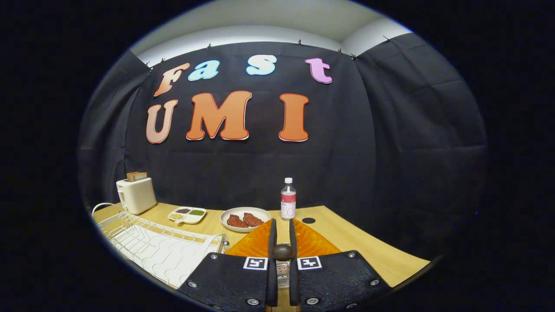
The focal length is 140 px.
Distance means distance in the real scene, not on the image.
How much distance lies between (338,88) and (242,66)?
0.63 meters

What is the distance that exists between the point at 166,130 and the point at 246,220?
0.73 meters

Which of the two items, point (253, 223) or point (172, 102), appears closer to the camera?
point (253, 223)

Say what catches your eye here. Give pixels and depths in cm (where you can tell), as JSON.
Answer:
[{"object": "dark rounded spoon", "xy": [282, 251]}, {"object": "bottle", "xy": [288, 204], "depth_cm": 51.0}, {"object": "table", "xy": [381, 255]}, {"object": "toaster", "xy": [136, 195]}, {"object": "divided tray", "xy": [187, 214], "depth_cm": 46.6}, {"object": "orange plate", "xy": [313, 242]}]

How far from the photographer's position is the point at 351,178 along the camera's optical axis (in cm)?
73.6

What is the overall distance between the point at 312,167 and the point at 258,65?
2.594 ft

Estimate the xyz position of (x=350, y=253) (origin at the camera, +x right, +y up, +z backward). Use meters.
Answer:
(0.042, -0.063, -0.060)

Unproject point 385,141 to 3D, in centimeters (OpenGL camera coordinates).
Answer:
(62.1, 14.2, -67.1)

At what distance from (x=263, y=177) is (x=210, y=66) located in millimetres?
901

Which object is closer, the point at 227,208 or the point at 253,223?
the point at 253,223

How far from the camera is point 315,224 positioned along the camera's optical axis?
0.47 metres

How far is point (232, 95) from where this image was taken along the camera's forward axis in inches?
26.16

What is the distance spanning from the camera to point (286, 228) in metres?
0.44

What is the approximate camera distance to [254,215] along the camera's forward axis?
0.54 m

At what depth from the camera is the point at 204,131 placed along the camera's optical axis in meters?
0.65

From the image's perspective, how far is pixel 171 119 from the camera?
61.2 cm

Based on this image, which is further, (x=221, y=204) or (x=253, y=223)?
(x=221, y=204)

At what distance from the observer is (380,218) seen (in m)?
0.66
